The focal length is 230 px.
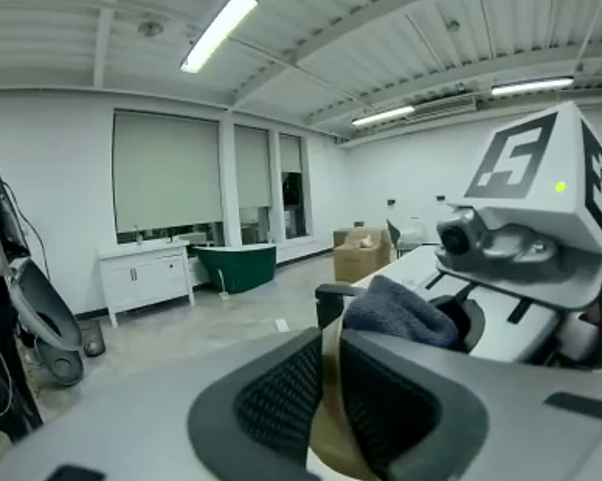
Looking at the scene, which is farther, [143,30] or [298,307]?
[298,307]

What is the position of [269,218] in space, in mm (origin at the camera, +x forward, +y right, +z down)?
(4475, -613, -427)

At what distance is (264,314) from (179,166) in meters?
2.378

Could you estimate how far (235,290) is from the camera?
10.095 ft

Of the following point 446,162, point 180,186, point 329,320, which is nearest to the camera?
point 329,320

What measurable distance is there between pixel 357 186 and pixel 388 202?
2.897 ft

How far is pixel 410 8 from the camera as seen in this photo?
50.27 inches

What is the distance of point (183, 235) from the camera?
10.906ft

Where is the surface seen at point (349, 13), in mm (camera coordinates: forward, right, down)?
(1579, 412, -2122)

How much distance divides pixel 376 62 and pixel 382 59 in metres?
0.102

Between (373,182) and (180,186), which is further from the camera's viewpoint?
(373,182)

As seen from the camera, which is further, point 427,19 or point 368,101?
point 368,101

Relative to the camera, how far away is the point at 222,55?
7.120ft

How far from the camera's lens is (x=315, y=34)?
6.315ft

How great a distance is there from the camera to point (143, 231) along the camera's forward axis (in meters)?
2.872

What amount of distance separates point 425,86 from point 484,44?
1.055 metres

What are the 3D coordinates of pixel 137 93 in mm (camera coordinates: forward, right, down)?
(2338, -2121, -1785)

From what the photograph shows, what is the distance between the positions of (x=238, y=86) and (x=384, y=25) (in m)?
2.167

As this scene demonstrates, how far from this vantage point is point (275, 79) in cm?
259.2

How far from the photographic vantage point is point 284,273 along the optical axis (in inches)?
154.63

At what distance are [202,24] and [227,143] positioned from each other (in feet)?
6.512

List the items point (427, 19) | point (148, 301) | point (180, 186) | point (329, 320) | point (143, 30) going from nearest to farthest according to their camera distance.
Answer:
point (329, 320) < point (143, 30) < point (427, 19) < point (148, 301) < point (180, 186)

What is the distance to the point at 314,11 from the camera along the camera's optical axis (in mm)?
1574
